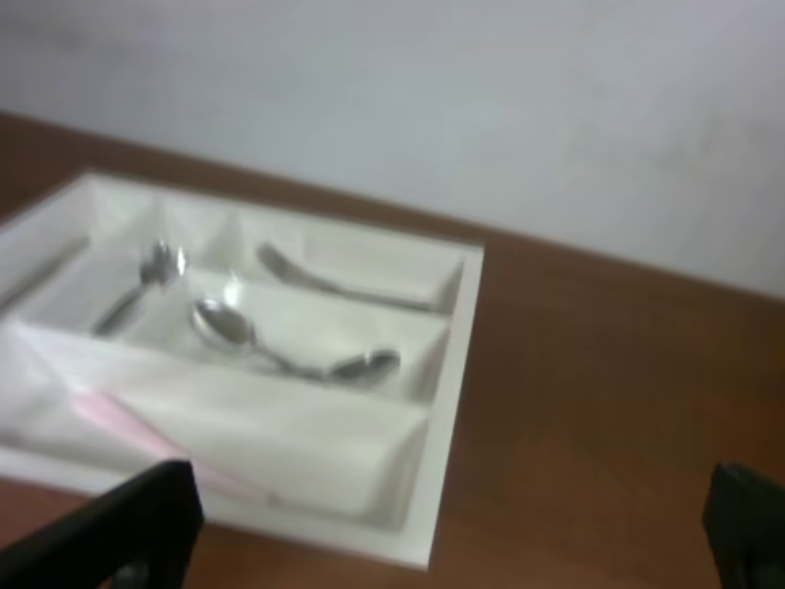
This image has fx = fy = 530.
Query: how far is the hand from the utensil seen at x=224, y=328 at the finger tips
Report lengths in cm.
Result: Around 41.3 cm.
